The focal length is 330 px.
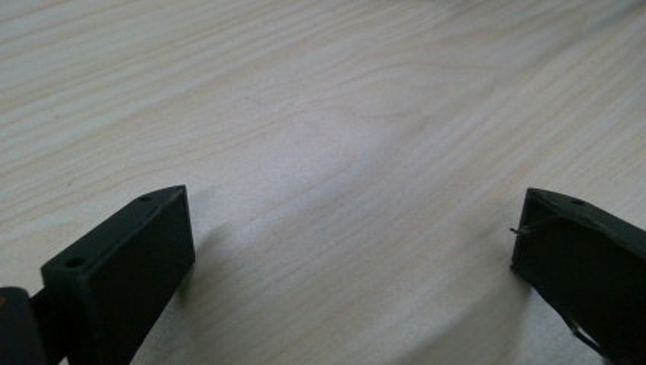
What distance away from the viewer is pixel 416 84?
0.127 m

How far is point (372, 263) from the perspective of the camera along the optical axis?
0.097 meters

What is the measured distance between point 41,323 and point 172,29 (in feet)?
0.417

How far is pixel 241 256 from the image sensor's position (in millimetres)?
99

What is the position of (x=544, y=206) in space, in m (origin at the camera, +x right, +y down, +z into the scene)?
(0.051, 0.005, 0.075)

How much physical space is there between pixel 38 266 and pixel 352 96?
115mm

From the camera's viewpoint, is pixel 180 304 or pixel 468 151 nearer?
pixel 180 304

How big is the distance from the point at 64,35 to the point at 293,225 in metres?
0.132

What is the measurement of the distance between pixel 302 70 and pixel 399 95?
1.55 inches

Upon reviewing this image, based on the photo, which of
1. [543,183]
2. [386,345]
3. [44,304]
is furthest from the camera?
[543,183]

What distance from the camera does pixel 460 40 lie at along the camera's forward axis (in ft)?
0.451

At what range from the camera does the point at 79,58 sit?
134mm

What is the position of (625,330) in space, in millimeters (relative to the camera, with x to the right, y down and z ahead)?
(56, 28, 61)

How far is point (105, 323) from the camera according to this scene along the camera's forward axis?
2.26 inches

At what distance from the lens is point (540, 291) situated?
0.082 metres

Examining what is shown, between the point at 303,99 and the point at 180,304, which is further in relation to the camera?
the point at 303,99

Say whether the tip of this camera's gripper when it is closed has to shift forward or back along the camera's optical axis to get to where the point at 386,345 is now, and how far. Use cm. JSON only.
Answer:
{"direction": "back", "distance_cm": 2.5}

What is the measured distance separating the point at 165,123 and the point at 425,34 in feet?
0.364

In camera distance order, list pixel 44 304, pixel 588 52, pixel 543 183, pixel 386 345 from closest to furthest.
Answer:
1. pixel 44 304
2. pixel 386 345
3. pixel 543 183
4. pixel 588 52

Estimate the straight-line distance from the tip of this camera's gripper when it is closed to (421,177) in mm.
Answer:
25

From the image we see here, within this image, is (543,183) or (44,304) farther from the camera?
(543,183)

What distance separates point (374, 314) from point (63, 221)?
100 mm

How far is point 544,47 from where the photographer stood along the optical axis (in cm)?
13.6

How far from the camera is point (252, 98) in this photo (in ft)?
0.409

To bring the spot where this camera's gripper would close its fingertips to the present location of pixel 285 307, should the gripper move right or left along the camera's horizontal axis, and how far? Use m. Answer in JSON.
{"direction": "left", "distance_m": 0.020}

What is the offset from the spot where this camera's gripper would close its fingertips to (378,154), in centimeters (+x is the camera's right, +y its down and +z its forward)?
(0.9, -1.7, 0.0)

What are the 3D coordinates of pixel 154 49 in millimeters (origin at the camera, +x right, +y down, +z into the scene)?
(-70, -55, 136)
